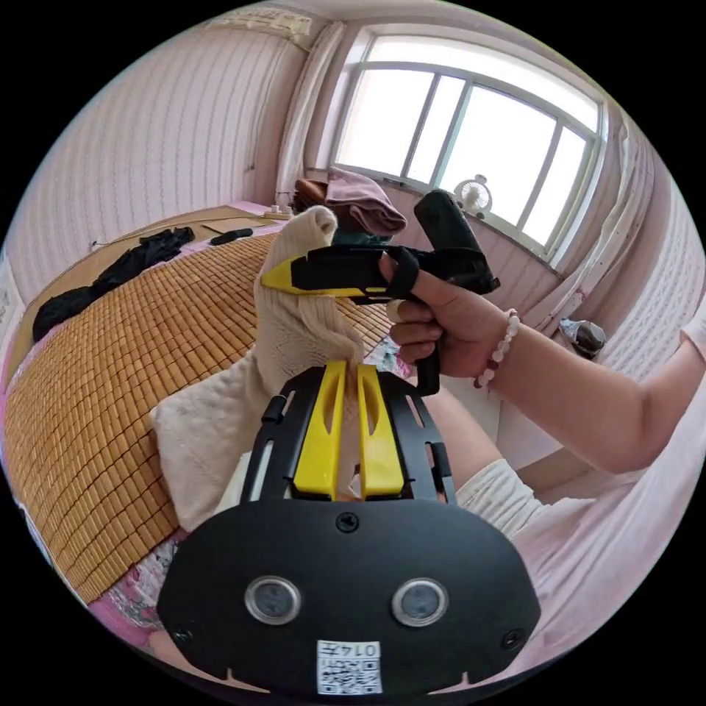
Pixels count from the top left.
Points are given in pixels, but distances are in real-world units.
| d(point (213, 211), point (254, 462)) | 8 feet |
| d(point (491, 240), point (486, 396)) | 4 feet |
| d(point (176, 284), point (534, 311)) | 8 feet |
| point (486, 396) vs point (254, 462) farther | point (486, 396) |
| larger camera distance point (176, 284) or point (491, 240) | point (491, 240) |
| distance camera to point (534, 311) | 5 feet |
